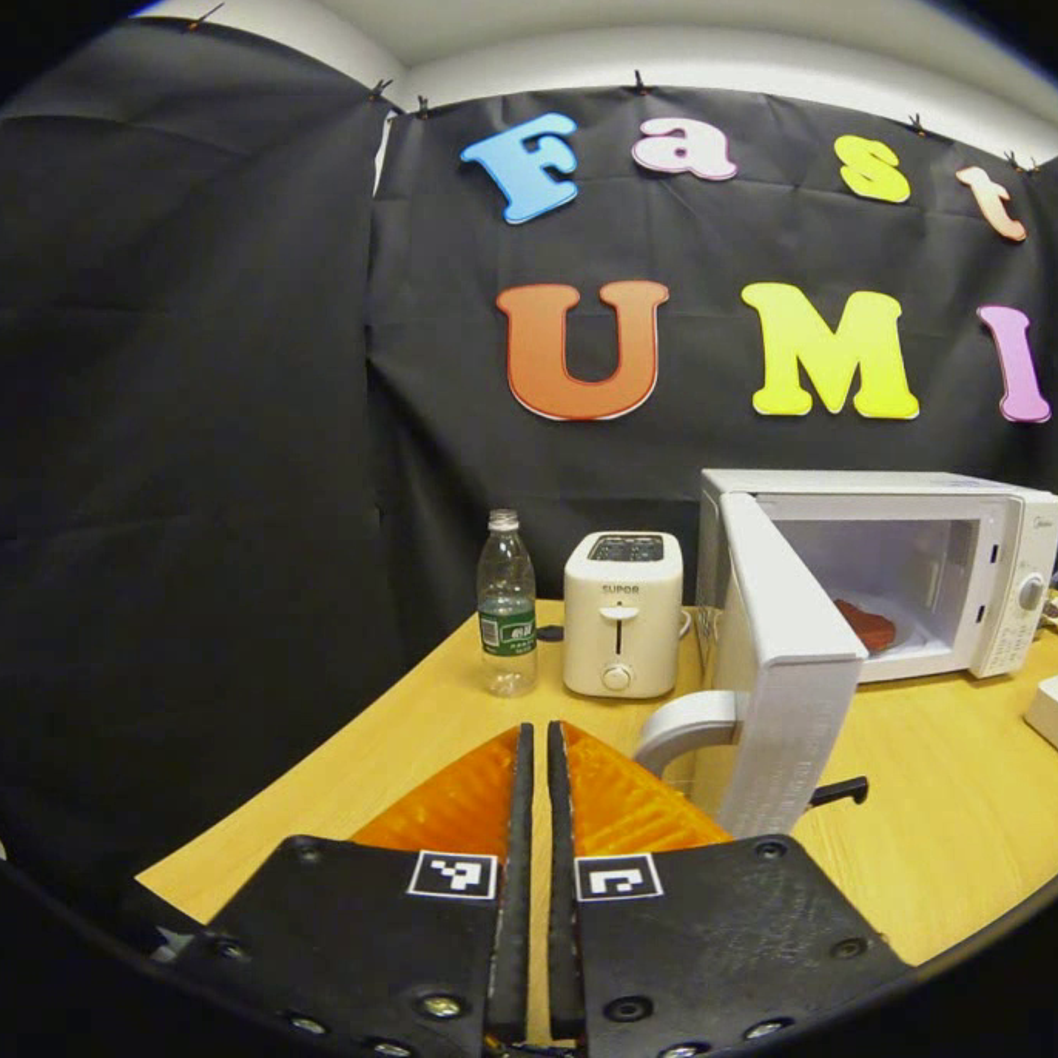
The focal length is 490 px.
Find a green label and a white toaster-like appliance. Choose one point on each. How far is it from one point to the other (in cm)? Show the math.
Green label: at (508, 636), depth ≈ 47.1 cm
White toaster-like appliance: at (625, 566), depth ≈ 47.6 cm
Gap across the image ≈ 13.9 cm
Depth gap = 47.6 − 47.1 = 0.5 cm
Straight-line distance = √(gap across the image² + depth gap²) = √(13.9² + 0.5²) = 13.9 cm
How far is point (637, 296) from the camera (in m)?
0.795
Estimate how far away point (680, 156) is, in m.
0.744
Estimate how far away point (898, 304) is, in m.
0.707
